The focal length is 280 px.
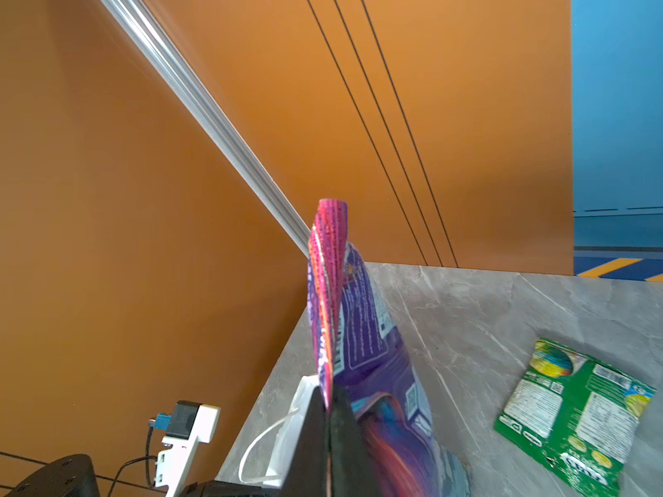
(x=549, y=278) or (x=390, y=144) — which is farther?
(x=549, y=278)

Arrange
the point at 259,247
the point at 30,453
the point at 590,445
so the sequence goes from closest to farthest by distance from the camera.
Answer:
1. the point at 590,445
2. the point at 30,453
3. the point at 259,247

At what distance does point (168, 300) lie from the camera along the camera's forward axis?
1.934ft

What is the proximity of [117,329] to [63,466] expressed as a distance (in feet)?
1.064

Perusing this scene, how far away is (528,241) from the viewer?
0.514 meters

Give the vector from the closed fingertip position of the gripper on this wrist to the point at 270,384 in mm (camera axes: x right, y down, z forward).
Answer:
(-155, 278, 625)

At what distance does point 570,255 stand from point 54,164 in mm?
894

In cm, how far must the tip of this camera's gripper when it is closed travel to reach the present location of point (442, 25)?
41.0

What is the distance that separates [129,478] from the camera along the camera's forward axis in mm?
546

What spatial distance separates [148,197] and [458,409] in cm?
68.8

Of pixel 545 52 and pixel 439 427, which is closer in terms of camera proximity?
pixel 545 52

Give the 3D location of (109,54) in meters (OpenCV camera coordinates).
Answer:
(-0.412, -0.338, 0.504)

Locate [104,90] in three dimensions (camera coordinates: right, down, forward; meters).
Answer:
(-0.417, -0.272, 0.501)

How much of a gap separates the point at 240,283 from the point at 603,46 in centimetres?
72.3

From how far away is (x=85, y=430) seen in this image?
0.498 metres

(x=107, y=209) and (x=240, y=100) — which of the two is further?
(x=240, y=100)

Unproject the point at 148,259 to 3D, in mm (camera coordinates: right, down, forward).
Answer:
(-370, 19, 560)

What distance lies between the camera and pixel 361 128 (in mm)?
497

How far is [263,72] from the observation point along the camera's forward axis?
50.1 centimetres

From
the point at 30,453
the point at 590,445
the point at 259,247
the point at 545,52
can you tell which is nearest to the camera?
the point at 545,52

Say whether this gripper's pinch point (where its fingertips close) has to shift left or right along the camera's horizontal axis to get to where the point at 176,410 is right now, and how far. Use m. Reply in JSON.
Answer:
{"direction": "left", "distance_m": 0.163}

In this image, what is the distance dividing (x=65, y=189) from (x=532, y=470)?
0.827m

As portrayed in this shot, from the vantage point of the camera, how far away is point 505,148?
1.348 ft

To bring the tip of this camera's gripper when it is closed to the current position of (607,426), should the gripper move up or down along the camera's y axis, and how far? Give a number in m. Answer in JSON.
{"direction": "down", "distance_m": 0.164}

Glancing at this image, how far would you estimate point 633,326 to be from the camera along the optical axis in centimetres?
43.8

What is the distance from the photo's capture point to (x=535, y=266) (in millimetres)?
548

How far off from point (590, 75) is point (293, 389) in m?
0.724
